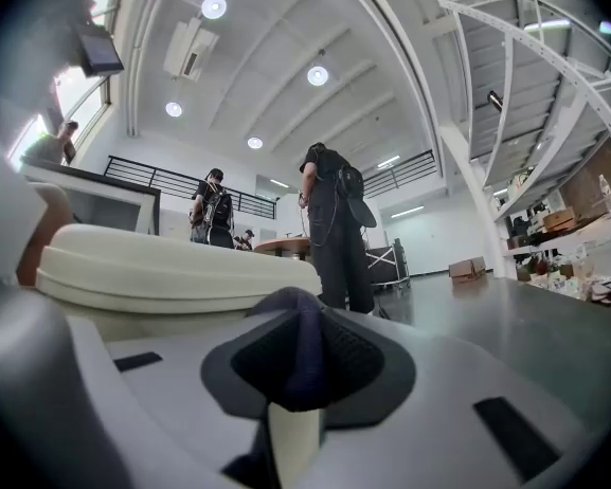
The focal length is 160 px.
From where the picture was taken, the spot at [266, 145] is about 5.9 m away.
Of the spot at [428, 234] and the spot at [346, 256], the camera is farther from the spot at [428, 234].
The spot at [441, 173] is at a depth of 3.2 m.
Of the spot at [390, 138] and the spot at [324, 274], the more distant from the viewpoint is the spot at [390, 138].
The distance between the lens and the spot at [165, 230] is 4.0 m.
